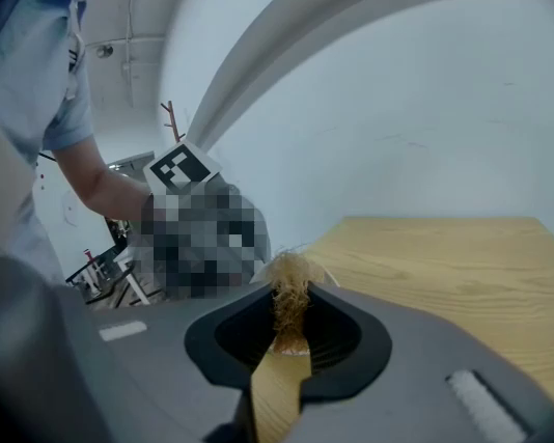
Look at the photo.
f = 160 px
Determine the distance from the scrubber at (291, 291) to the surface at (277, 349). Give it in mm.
I'd say 45 millimetres.

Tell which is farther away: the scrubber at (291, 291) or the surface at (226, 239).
I think the surface at (226, 239).

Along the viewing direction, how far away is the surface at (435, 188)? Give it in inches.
The depth is 11.6 inches.

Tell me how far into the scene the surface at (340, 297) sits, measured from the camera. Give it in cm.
8.0 centimetres from the camera.

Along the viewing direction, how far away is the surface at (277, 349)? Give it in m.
0.093 metres or so.

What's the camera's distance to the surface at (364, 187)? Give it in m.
The surface at (364, 187) sits about 0.453 metres away.

